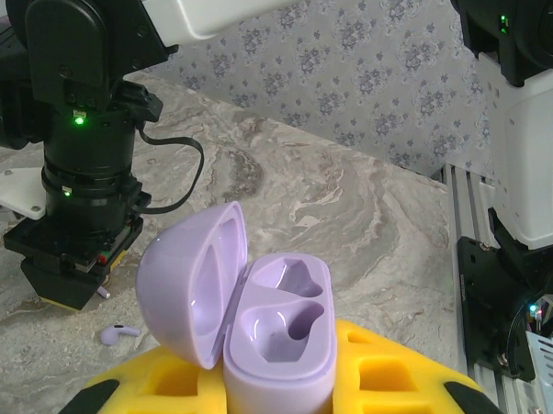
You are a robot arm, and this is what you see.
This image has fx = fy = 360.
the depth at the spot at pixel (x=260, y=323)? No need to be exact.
about 7 cm
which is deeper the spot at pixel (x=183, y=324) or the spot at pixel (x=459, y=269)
the spot at pixel (x=459, y=269)
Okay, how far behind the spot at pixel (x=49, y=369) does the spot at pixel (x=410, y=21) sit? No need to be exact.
about 29 cm
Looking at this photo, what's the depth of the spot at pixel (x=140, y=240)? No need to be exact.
about 40 cm
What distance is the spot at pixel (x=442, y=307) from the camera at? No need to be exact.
about 43 cm
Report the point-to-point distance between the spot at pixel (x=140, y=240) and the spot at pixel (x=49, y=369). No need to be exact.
about 15 cm
